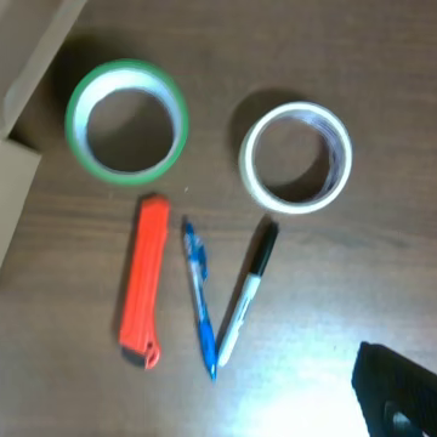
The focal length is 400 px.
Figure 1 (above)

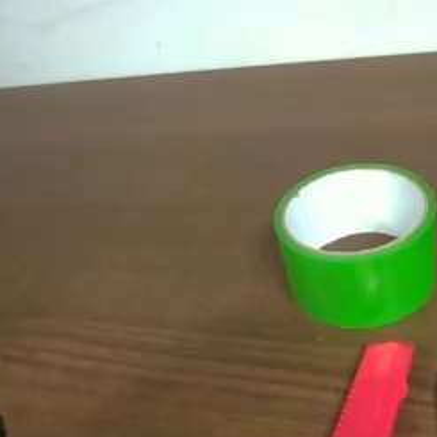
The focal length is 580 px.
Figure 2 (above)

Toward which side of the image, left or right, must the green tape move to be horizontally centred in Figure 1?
right

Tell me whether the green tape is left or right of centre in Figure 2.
right

